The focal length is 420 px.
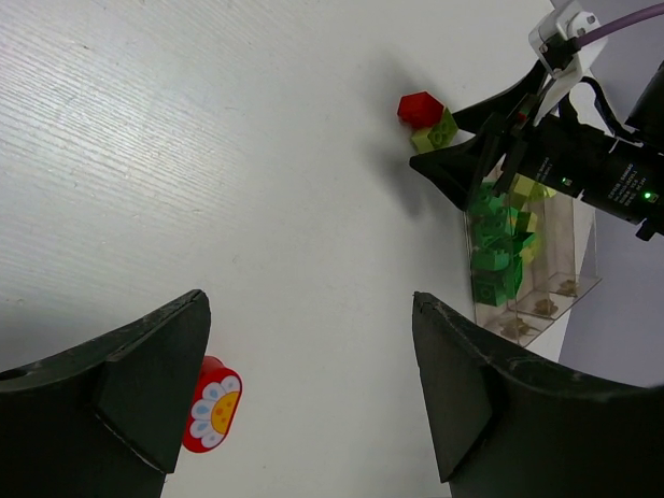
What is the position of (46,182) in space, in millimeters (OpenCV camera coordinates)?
(-175, -41, 254)

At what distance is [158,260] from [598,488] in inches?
11.59

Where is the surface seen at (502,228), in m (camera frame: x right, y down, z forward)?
(0.197, -0.024, 0.493)

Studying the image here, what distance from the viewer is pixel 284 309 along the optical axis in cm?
37.2

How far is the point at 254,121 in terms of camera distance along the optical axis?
33.6 centimetres

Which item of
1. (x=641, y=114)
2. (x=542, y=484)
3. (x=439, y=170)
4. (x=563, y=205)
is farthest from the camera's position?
(x=563, y=205)

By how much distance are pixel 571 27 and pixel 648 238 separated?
0.175 metres

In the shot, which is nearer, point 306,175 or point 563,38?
point 563,38

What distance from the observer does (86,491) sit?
0.248ft

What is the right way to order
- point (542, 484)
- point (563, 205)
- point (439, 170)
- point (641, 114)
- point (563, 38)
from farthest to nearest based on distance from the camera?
point (563, 205) > point (439, 170) > point (641, 114) > point (563, 38) > point (542, 484)

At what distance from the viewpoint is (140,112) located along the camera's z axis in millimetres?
283

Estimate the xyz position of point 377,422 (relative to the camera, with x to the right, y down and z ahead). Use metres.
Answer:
(0.050, 0.190, 0.461)

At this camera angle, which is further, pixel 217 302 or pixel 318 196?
pixel 318 196

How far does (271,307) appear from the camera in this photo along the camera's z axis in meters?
0.363

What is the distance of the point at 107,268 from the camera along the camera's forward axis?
28.0 cm

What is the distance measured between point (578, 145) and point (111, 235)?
36.4 cm

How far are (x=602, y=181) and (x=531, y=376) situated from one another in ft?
1.102

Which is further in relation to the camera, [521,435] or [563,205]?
[563,205]

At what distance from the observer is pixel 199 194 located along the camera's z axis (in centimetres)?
31.4

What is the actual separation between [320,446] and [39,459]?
1.277 feet

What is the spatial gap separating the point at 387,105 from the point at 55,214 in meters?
0.307

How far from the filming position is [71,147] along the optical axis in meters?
0.261

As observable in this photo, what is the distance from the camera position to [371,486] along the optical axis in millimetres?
467
